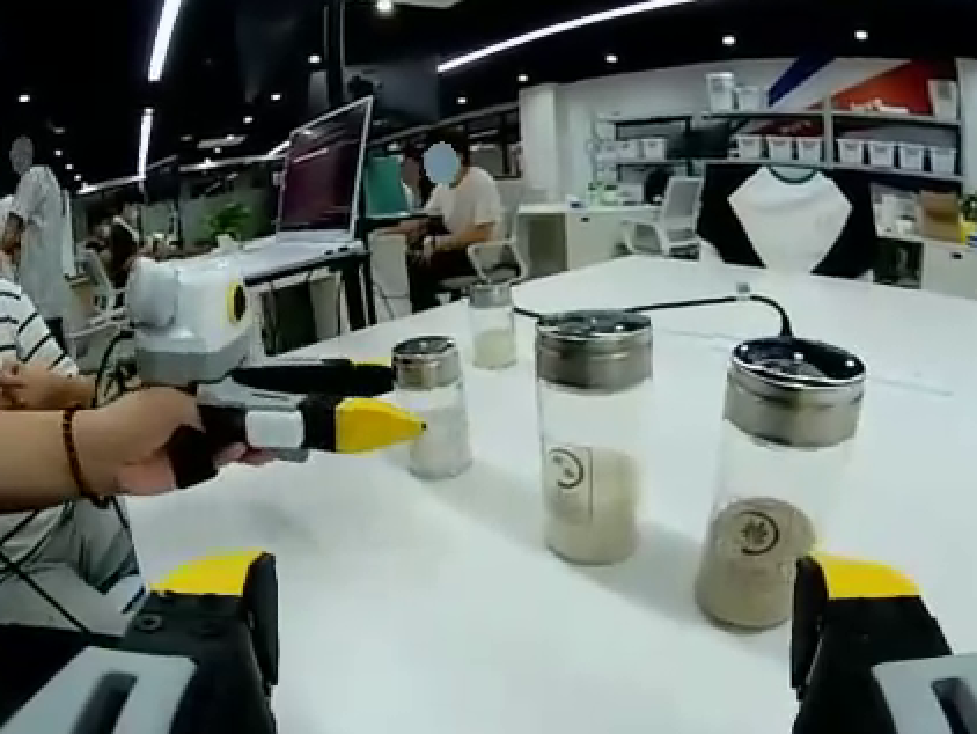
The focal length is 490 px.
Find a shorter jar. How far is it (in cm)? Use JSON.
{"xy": [489, 302], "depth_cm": 49.0}
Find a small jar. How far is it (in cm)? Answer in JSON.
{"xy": [795, 390], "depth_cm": 14.2}
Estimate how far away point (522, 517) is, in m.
0.274
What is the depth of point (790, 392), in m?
0.143
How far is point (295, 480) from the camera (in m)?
0.313
